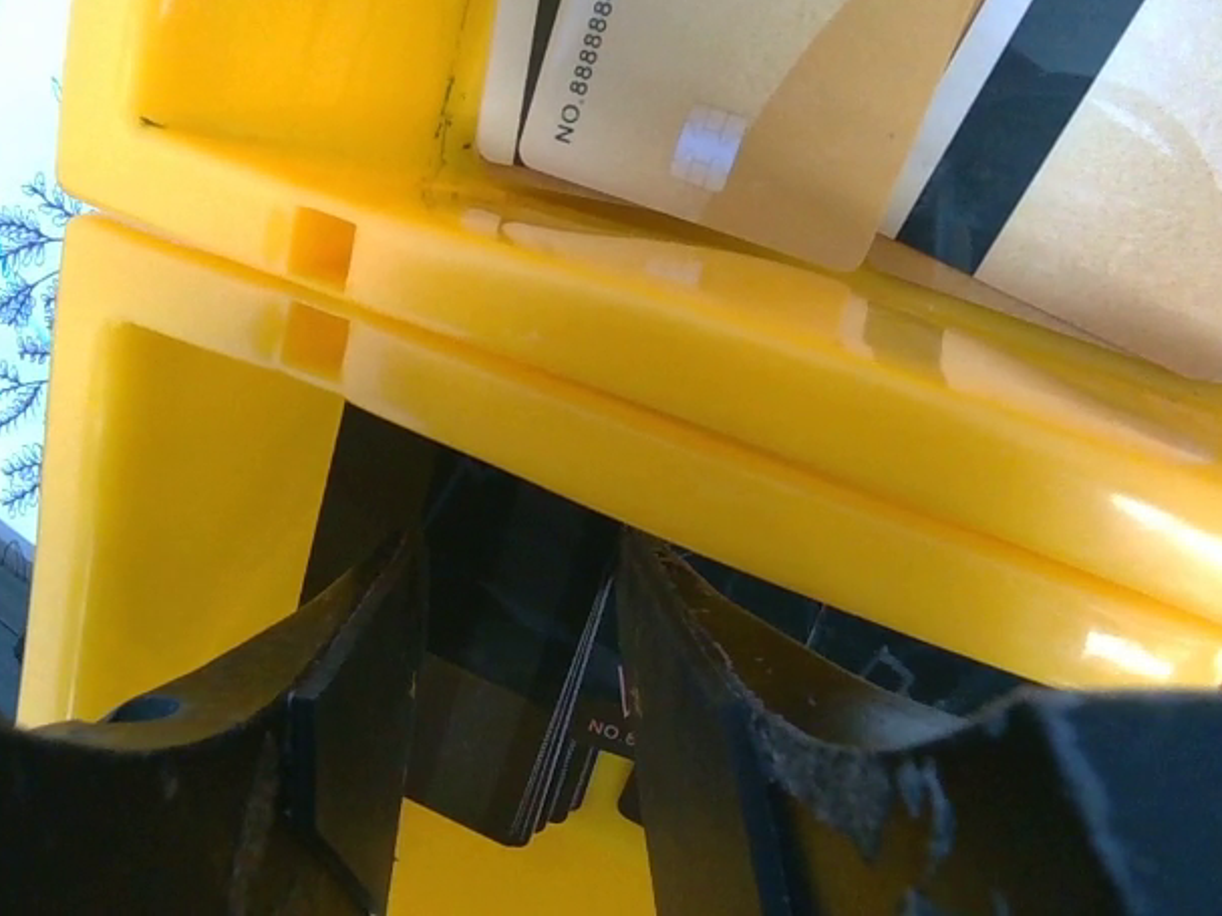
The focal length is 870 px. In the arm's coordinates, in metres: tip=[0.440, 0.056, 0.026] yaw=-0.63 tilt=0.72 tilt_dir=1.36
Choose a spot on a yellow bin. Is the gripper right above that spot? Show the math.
Yellow bin: pixel (1084, 514)
Spot straight below the gripper: (523, 547)
Gap right in the image ≈ 0.069 m
Gap up in the image ≈ 0.031 m
Image right, in the arm's axes = (cos(yaw), sin(yaw)) = (cos(-0.63), sin(-0.63)) = (0.808, -0.589)
Image up, in the arm's axes = (-sin(yaw), cos(yaw)) = (0.589, 0.808)
Move = gap right × image right + gap up × image up = 0.069 × (0.808, -0.589) + 0.031 × (0.589, 0.808) = (0.074, -0.016) m
Goal = tip + move = (0.440, 0.056) + (0.074, -0.016) = (0.514, 0.040) m
Distance to move = √(0.074² + (-0.016)²) = 0.076 m
Lined up (within 0.02 m)? 0.076 ≥ 0.02, so no
